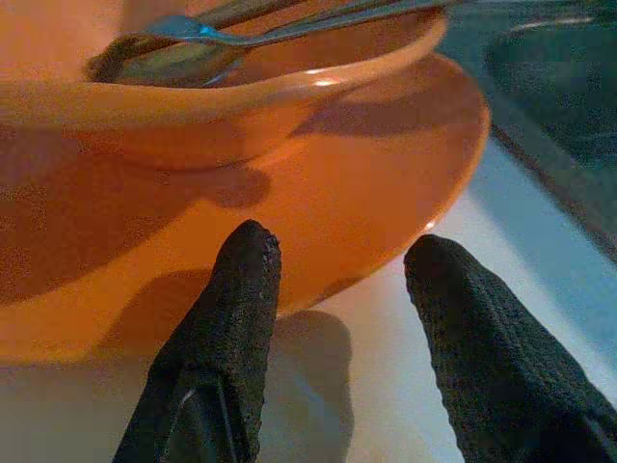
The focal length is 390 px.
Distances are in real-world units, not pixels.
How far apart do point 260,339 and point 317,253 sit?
53mm

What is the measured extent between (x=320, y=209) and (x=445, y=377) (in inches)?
3.05

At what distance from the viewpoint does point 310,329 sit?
11.7cm

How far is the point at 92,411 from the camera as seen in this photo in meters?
0.099

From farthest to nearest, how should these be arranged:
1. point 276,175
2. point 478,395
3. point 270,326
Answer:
point 276,175 > point 270,326 > point 478,395

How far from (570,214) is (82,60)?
20.5cm

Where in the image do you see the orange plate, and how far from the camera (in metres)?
(386, 183), 0.152 metres

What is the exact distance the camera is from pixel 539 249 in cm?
14.8

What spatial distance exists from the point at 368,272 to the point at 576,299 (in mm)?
76

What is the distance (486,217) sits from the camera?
6.08 inches

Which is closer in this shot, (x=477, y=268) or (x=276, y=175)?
(x=477, y=268)

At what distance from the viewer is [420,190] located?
0.148 m

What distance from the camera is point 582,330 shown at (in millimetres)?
127

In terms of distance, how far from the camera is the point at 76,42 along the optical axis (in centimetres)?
14.9

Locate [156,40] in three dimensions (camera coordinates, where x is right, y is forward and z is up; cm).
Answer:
(-6.1, 15.4, 7.8)

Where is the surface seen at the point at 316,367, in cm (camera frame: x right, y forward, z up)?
(0.2, 11.2, -3.7)

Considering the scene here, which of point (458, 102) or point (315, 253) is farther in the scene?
point (458, 102)

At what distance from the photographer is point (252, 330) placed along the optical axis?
6.9cm
